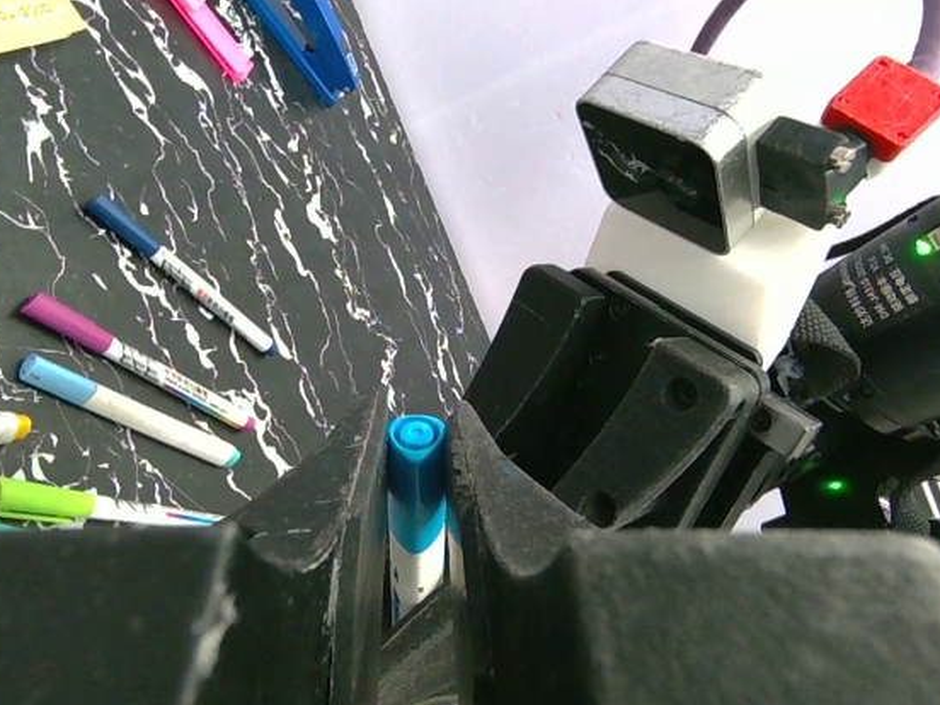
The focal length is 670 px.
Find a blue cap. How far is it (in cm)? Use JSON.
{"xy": [106, 212], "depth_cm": 34.3}
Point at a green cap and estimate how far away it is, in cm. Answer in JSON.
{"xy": [16, 498], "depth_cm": 26.1}
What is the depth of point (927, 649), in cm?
3.0
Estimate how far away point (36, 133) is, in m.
0.329
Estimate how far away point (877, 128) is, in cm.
13.9
